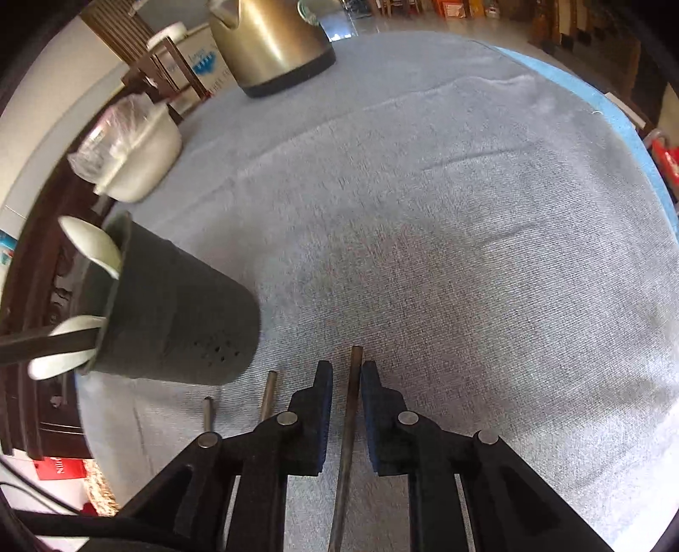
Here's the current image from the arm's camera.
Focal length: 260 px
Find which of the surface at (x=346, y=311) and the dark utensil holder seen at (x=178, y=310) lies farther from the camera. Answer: The surface at (x=346, y=311).
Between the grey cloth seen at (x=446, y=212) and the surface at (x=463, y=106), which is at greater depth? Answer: The surface at (x=463, y=106).
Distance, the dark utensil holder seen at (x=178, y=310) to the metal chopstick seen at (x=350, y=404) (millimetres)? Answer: ~89 mm.
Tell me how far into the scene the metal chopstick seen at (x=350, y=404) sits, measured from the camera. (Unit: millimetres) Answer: ~119 mm.
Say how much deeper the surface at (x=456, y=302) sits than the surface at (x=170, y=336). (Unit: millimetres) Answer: ~35 mm.
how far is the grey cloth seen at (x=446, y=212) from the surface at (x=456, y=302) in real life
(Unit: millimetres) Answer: ~55 mm.
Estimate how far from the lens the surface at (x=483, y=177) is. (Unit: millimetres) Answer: ~139 mm.
